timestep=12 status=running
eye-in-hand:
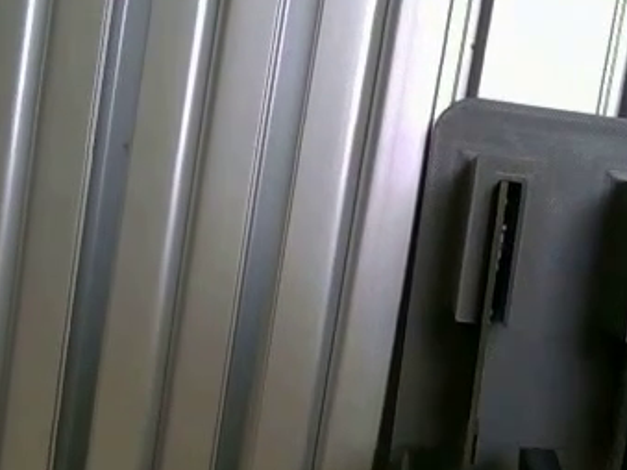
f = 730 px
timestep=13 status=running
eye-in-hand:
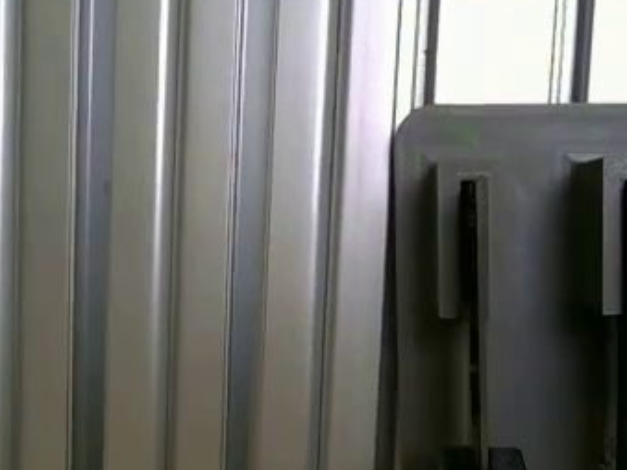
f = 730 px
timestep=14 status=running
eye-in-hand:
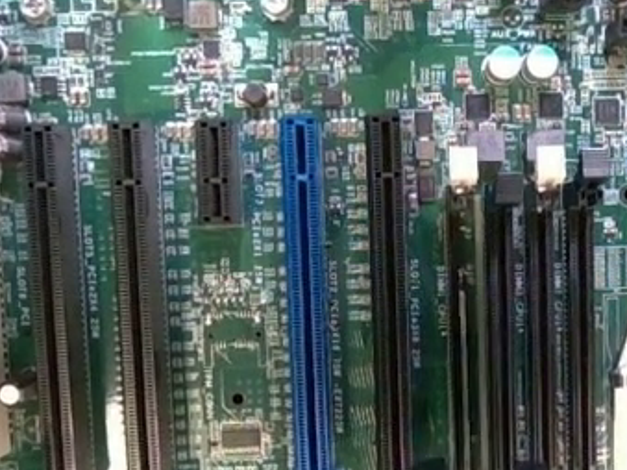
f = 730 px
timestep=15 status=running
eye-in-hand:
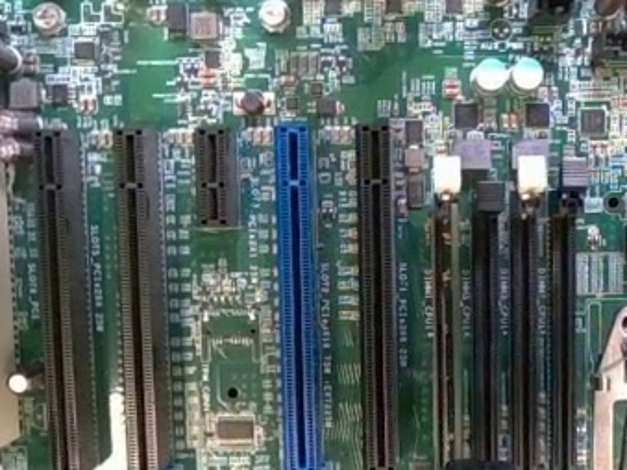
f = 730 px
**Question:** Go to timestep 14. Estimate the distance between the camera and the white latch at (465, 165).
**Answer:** The distance between the lens and the white latch at (465, 165) is 6.6 inches.

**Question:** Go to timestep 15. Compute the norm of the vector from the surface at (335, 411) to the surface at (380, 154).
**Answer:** Straight-line distance, the surface at (335, 411) to the surface at (380, 154): 2.7 inches.

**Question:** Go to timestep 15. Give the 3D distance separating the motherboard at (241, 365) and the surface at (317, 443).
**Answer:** The real-world distance between the motherboard at (241, 365) and the surface at (317, 443) is approximately 1.2 inches.

